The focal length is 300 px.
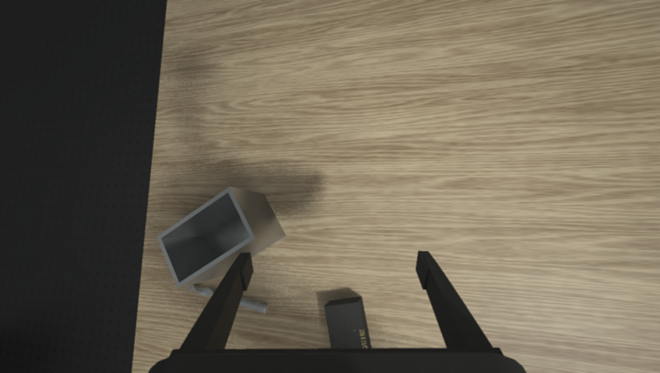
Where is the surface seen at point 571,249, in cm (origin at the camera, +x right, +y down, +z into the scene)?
(24.4, 6.4, 29.8)

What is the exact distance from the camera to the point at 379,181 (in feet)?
1.17

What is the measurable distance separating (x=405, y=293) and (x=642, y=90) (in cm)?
32.0

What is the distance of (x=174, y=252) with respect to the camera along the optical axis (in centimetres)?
33.7

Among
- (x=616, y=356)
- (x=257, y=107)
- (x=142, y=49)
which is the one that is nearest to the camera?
(x=616, y=356)

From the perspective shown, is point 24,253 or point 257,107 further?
point 24,253

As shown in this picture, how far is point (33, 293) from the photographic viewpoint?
1.67 metres

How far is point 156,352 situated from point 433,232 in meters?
0.40

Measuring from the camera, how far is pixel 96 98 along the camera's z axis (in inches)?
68.15

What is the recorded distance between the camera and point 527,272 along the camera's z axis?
0.30 m

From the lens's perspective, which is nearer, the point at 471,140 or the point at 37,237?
the point at 471,140

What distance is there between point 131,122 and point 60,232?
753mm

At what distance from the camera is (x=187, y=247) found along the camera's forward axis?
36.1cm

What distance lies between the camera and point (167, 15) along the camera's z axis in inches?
18.73

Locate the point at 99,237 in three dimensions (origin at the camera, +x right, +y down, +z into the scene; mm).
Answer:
(-1248, 276, 1595)

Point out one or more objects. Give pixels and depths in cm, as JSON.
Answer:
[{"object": "bin", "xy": [219, 235], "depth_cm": 39.9}, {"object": "box", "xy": [347, 323], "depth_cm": 31.9}]

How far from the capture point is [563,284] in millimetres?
296

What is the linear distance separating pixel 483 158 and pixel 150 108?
1.77 m
